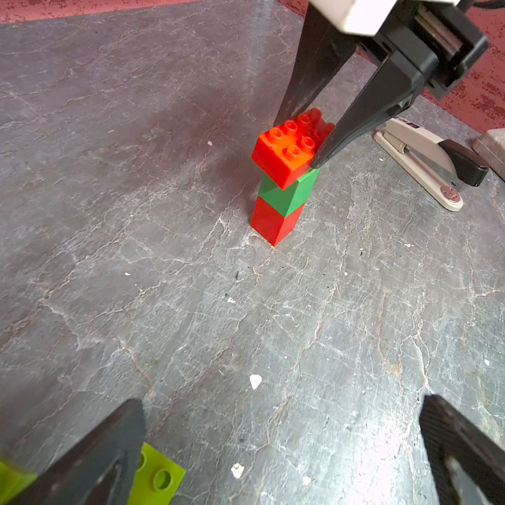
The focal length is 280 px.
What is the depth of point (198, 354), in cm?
19.9
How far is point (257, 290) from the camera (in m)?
0.239
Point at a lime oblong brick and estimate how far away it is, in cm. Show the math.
Position in the image: (284, 200)
Edge pixels: (260, 197), (310, 192)
Apparent size = sqrt((310 - 260)^2 + (197 - 192)^2) = 50 px
Actual size ≈ 4.2 cm
Distance from the camera = focal length * actual size / apparent size = 280 * 4.2 / 50 = 23.5 cm
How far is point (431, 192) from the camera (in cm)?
38.4
